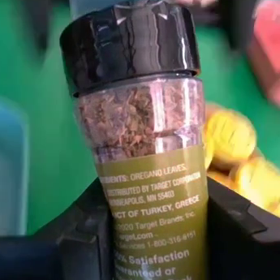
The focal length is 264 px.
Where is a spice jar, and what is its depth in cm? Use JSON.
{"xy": [144, 140], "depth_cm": 6.9}
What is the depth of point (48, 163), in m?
0.300
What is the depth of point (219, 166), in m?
0.228
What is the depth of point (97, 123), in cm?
7.2
